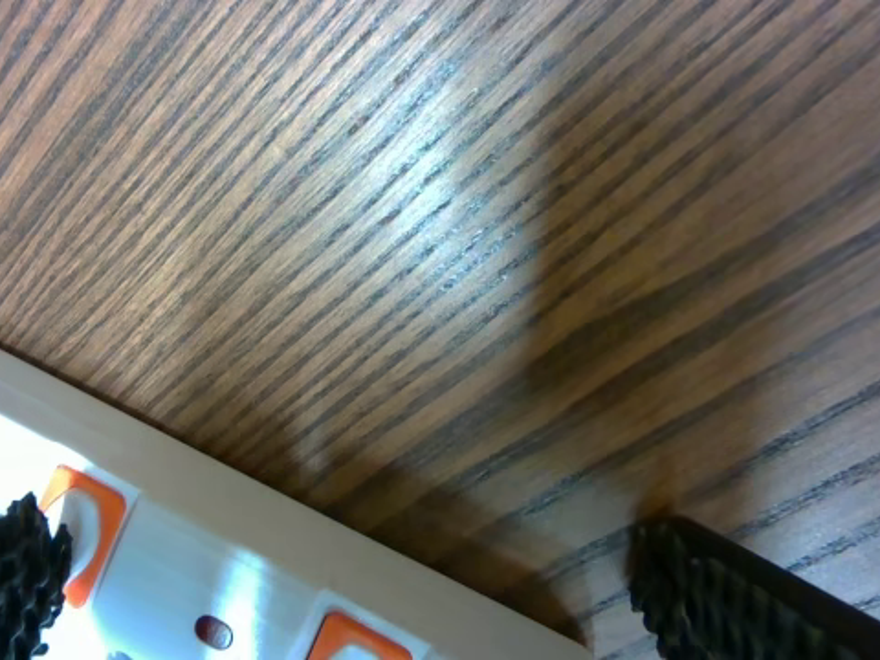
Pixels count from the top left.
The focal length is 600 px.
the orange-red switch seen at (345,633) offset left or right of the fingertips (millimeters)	left: 3
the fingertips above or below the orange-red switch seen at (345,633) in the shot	above
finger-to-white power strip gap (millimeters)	25
